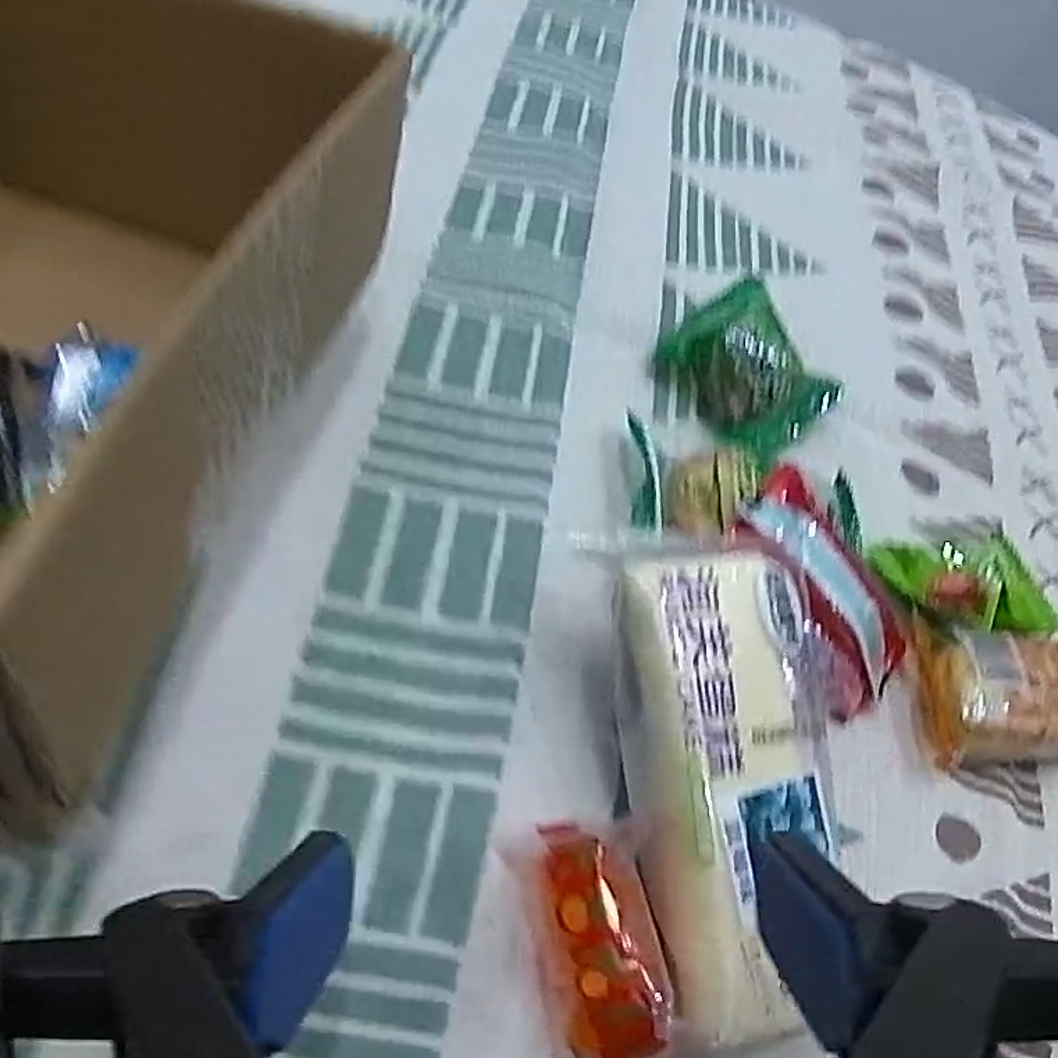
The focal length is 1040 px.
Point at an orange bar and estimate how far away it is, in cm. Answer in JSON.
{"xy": [601, 950], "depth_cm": 21.2}
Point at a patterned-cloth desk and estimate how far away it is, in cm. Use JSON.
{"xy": [712, 136], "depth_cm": 44.5}
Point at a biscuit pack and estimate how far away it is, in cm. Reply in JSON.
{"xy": [1039, 706], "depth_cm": 28.6}
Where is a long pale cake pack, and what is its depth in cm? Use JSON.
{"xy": [705, 734], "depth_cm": 22.4}
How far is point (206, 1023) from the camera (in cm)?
7.5
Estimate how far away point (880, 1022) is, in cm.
7.6
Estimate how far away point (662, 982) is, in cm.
21.1
